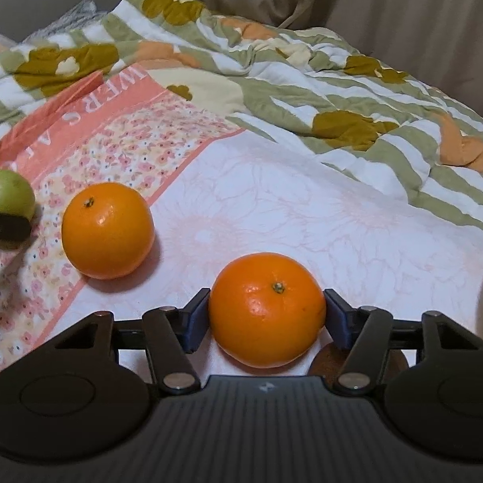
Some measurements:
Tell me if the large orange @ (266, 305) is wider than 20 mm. Yes
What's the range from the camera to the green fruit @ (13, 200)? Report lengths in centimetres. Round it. Somewhere near 15 cm.
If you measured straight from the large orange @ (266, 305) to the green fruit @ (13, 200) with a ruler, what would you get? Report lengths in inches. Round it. I'd say 7 in.
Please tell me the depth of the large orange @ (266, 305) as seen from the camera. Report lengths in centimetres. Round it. Roughly 11 cm.
